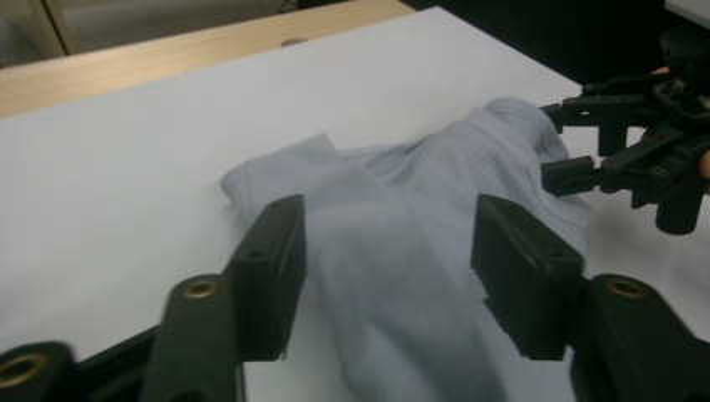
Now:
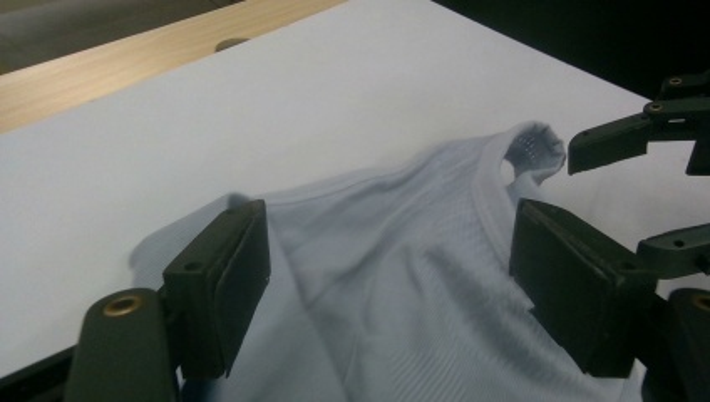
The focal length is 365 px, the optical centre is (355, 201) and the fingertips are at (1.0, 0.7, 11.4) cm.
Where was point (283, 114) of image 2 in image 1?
[334, 99]
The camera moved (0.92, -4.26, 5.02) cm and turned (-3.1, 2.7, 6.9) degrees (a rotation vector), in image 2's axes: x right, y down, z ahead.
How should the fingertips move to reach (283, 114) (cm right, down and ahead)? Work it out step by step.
Same point in image 1: (334, 99)
Lens distortion: small
Corrected for the turn = (334, 99) rotated by (3.1, -2.7, -6.9) degrees = (303, 81)
Shift in y = 81 − 114 = -33 px
Pixels from centre = 81 − 201 = -120 px
Depth = (focal length × move down − pixels from centre × move ahead) ÷ shift = (365 × (-4.26) − (-120) × 5.02) ÷ (-33) = (-1554.9 − (-602.4)) ÷ (-33) = -952.5 ÷ (-33) = 28.9 cm
Right of the camera = (x − centre x) × depth ÷ focal length = (283 − 355) × 28.9 ÷ 365 = -5.7 cm
Down from the camera = (y − centre y) × depth ÷ focal length = (114 − 201) × 28.9 ÷ 365 = -6.9 cm
From the fingertips = (right, down, depth) − fingertips = (-5.7, -6.9, 28.9) − (1.0, 0.7, 11.4) = (-6.7, -7.6, 17.5) cm
Between the fingers? no
